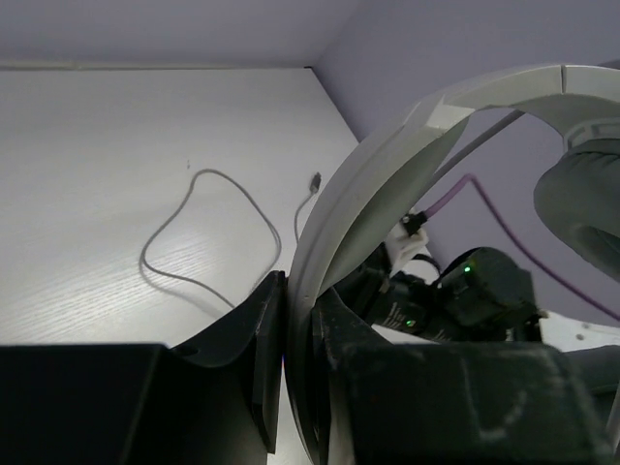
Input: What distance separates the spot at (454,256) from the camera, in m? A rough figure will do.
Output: Its depth is about 0.86 metres.
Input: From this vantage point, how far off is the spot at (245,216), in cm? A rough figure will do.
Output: It's about 62 centimetres away.
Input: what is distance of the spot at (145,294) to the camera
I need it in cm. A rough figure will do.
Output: Around 48 centimetres.
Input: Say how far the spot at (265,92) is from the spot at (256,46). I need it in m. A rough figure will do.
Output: 0.09 metres
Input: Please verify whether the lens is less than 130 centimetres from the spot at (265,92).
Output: Yep
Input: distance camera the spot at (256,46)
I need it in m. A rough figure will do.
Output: It's about 0.77 metres away.
